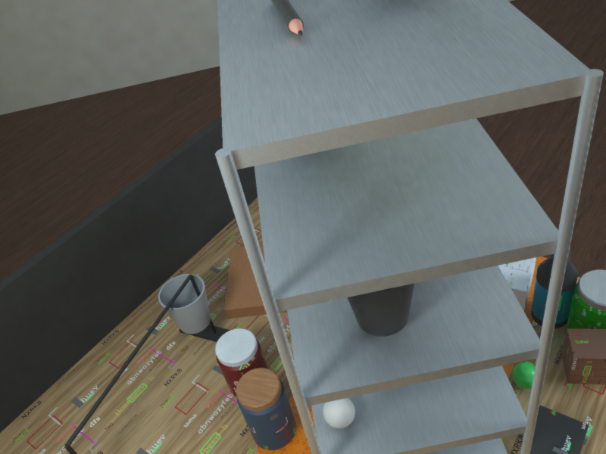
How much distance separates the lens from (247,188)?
4.724 feet

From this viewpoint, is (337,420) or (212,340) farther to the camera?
(212,340)

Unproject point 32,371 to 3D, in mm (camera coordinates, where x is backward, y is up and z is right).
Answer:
(-1085, -275, -516)

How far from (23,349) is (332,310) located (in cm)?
66.6

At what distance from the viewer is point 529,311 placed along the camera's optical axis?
1.074 metres

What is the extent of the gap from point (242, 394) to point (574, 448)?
1.645 feet

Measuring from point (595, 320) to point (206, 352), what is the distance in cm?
70.6

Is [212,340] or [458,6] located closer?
[458,6]

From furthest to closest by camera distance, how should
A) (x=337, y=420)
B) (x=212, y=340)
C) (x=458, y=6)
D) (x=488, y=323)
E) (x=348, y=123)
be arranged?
(x=212, y=340), (x=337, y=420), (x=488, y=323), (x=458, y=6), (x=348, y=123)

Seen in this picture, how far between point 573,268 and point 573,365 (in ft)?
0.536

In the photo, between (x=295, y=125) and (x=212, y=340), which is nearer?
(x=295, y=125)

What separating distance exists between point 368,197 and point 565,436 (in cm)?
54.0

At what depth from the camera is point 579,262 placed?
2278mm

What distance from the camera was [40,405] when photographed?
1101mm

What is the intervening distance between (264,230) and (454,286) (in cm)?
26.3

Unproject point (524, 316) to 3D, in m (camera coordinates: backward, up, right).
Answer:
(-0.654, -0.103, 0.255)

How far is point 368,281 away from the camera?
1.693ft

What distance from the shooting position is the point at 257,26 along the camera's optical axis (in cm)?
58.1

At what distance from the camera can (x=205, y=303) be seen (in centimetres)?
104.6

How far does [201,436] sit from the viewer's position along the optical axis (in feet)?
3.257

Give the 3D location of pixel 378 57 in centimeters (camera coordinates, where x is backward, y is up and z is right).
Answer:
(-48.3, 14.4, 6.4)

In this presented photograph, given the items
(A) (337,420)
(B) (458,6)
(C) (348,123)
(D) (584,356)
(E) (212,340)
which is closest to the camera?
(C) (348,123)

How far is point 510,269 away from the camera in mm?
1065
